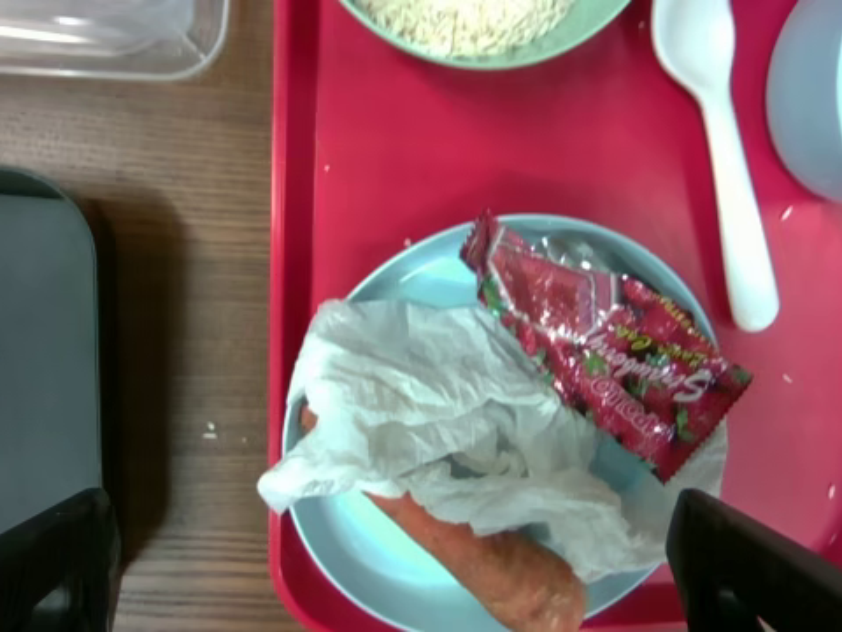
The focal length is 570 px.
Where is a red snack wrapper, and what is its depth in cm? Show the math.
Position in the image: (639, 371)
Edge pixels: (551, 380), (632, 279)
Size in pixels = √((632 - 551)² + (380 - 279)²) = 129 px
Physical size ≈ 5.0 cm
Depth = focal length × physical size / size in pixels = 570 × 5.0 / 129 = 22.1 cm
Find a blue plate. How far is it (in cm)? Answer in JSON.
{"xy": [379, 567], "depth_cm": 24.6}
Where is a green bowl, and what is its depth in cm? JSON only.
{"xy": [581, 27], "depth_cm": 17.9}
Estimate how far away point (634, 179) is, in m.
0.233
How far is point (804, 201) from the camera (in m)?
0.246
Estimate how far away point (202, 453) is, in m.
0.236
